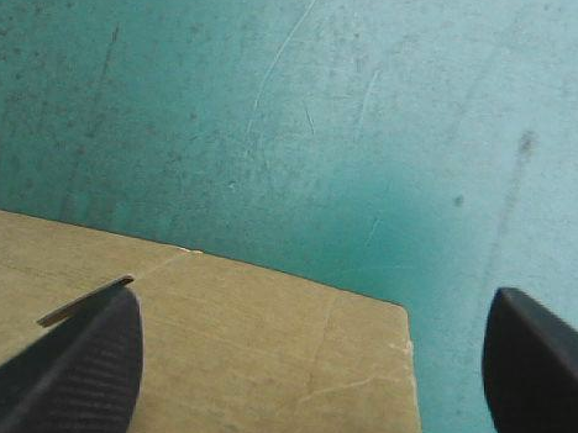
Prompt: Estimate the distance between the camera and the point at 73,183.
Response: Close to 29.3 cm.

Prompt: Could you work out the distance between the point at 73,183 and the point at 243,21?
Response: Best guess: 11.1 cm.

Prompt: How far away does the point at 243,21 sit from the point where this was shot?
Response: 27.5 cm, roughly.

Prompt: How far does the camera sit from the point at 83,49?
Response: It's 28.7 cm away.

Prompt: Does the point at 175,4 fall at a range of less than 70 cm from the camera? Return a boolean.
Response: true

Prompt: Range to the point at 180,11?
Response: Maybe 27.9 cm.

Prompt: What's the depth to the point at 469,105?
Response: About 26.5 cm from the camera.

